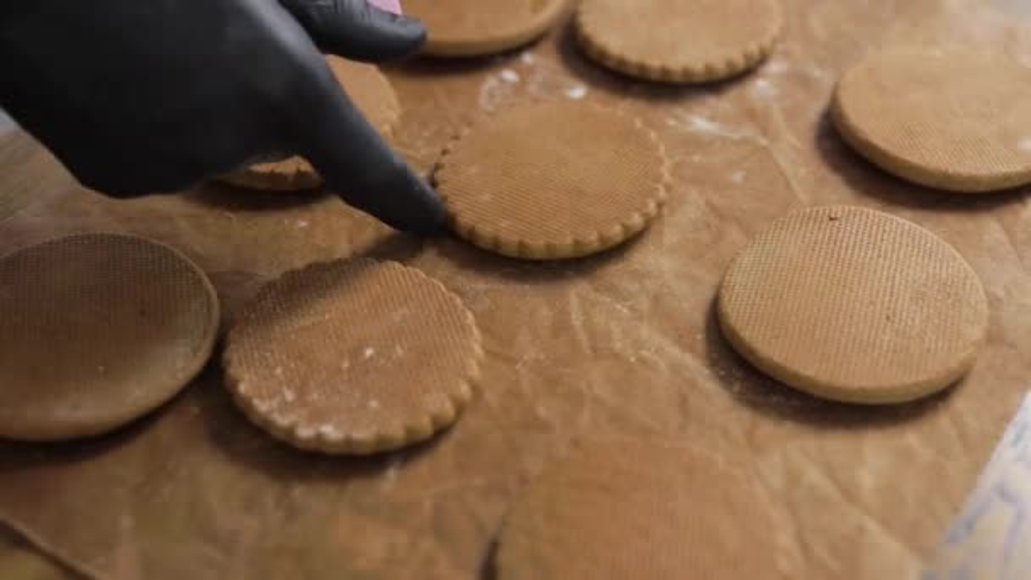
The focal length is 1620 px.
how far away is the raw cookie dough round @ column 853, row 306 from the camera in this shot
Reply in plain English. The depth is 18.2 inches.
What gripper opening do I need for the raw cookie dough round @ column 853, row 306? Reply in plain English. Probably around 3.0 inches.
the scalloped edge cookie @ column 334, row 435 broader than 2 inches Yes.
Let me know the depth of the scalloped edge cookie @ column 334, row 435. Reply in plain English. About 17.1 inches.
